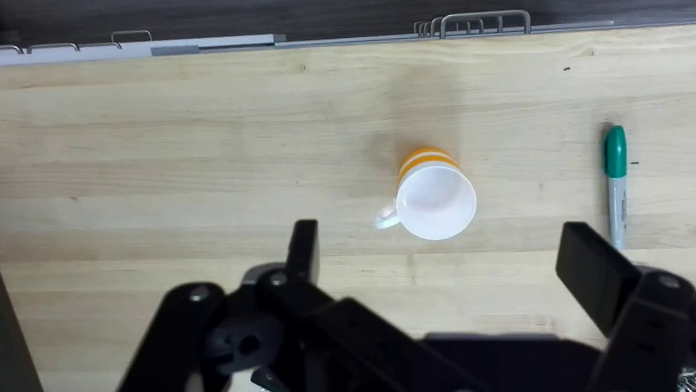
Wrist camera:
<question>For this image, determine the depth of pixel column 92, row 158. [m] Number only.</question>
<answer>0.510</answer>
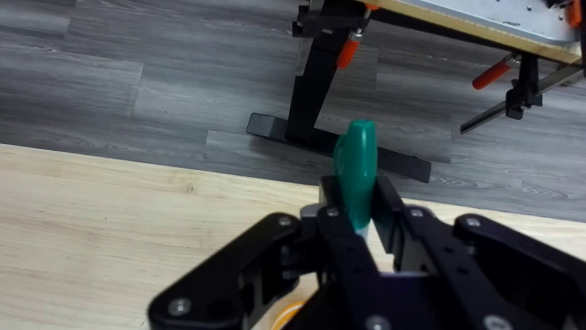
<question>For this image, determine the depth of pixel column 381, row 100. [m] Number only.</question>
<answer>1.351</answer>
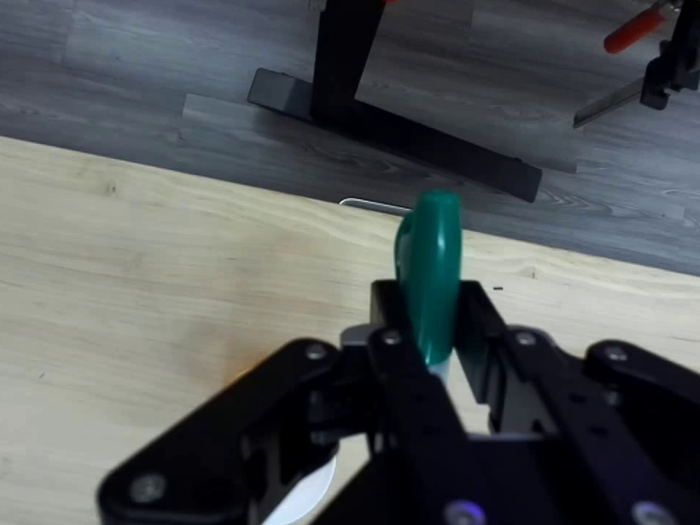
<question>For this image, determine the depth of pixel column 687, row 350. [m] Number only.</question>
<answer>0.378</answer>
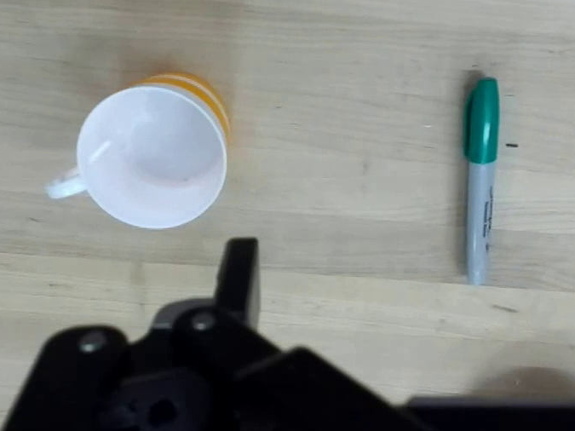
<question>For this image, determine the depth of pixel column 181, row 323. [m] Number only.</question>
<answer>0.114</answer>
